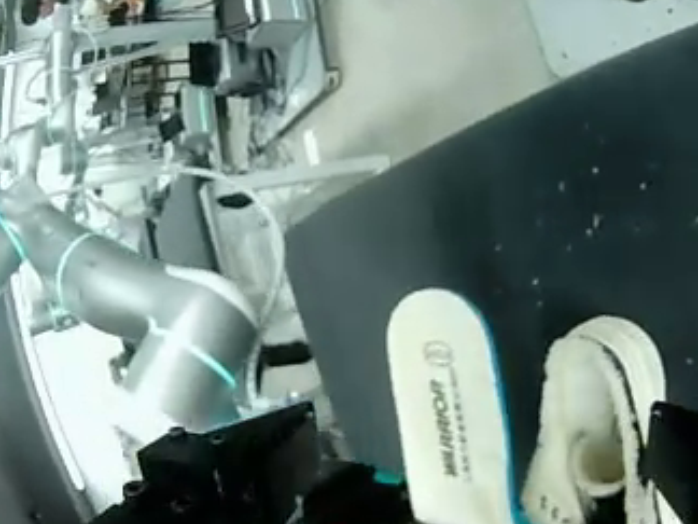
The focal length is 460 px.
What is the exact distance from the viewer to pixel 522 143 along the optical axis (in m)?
0.320

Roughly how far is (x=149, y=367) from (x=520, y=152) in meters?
0.360

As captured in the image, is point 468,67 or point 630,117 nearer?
point 630,117

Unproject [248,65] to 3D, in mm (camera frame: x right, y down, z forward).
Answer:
(-562, -973, 2152)

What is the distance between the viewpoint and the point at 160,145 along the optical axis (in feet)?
11.454

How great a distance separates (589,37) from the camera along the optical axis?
0.819m

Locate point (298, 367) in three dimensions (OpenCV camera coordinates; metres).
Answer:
(-0.182, 0.352, 1.517)

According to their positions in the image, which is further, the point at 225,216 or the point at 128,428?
the point at 225,216

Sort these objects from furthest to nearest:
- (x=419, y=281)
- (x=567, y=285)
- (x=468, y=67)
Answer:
1. (x=468, y=67)
2. (x=419, y=281)
3. (x=567, y=285)

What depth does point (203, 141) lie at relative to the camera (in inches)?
121.04

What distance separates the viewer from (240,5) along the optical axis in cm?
167.1

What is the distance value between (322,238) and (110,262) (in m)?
0.293

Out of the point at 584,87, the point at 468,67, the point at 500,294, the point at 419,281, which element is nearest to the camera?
the point at 584,87

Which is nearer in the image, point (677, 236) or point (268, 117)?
point (677, 236)

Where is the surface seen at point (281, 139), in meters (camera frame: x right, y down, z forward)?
(-0.382, -0.638, 2.359)

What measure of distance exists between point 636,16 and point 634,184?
76.3 centimetres

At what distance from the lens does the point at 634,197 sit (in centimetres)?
25.2

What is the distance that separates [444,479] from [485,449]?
38 millimetres

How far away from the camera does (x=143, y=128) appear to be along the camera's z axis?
3383 mm

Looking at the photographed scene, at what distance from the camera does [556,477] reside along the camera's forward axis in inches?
11.20

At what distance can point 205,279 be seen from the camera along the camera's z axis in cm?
42.1

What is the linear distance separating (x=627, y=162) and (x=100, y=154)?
4.029 meters

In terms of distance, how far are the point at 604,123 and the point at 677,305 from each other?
0.133 m
